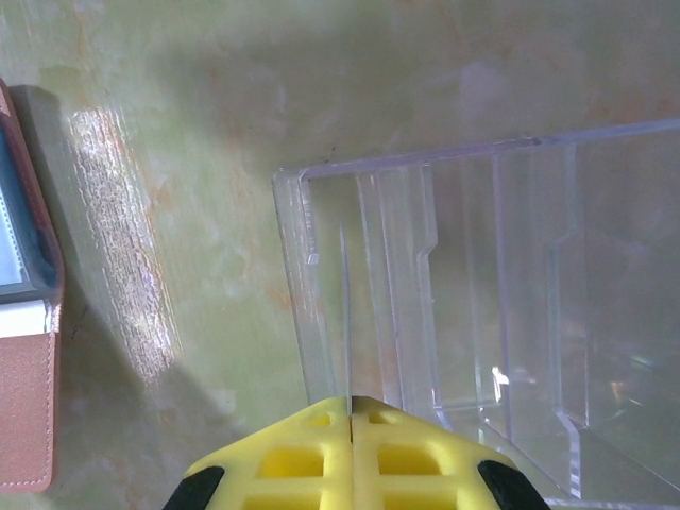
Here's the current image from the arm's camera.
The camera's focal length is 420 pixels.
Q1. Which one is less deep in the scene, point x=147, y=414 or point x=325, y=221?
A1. Point x=325, y=221 is nearer.

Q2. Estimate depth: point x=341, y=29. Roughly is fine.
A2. Close to 15 centimeters.

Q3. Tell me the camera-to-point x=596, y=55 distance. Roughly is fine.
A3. Close to 14 centimeters.

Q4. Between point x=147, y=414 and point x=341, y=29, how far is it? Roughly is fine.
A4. It's about 18 centimeters.

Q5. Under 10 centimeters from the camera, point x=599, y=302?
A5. no

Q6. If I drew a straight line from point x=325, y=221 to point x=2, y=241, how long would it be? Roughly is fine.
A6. About 12 centimeters, straight-line.

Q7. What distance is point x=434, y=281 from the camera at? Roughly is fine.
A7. The camera is 16 centimeters from point x=434, y=281.

